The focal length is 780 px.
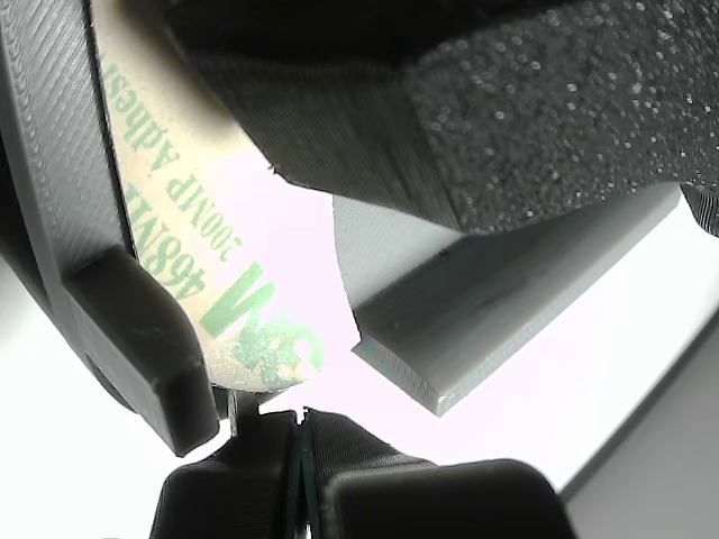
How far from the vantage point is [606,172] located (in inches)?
2.78

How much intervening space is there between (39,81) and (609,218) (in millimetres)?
119

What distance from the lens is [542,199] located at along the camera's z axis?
73 mm

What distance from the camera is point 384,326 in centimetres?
12.7

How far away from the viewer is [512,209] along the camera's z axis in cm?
7.4

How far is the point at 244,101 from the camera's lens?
66 mm

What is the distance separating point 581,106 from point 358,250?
0.064 metres

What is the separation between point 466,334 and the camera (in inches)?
5.01

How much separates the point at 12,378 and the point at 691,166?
0.423ft

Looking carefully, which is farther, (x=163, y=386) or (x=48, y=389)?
(x=48, y=389)

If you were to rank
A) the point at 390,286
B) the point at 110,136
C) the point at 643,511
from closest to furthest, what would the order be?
the point at 110,136 → the point at 390,286 → the point at 643,511

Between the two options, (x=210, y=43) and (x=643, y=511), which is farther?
(x=643, y=511)

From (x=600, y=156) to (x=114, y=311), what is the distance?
0.050 m

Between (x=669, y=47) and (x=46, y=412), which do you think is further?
(x=46, y=412)

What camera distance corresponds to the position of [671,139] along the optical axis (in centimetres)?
6.7

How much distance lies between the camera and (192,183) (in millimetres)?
87

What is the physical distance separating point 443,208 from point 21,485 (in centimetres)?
13.2

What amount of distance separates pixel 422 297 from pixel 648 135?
0.230ft

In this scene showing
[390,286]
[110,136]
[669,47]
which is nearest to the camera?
[669,47]

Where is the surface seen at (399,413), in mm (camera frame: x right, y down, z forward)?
(9, 45, 276)

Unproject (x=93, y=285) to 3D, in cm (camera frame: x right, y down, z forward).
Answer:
(-3.0, 0.0, 7.9)

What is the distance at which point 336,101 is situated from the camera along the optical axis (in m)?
0.060

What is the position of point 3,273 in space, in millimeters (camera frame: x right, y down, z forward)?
(-66, -2, 123)
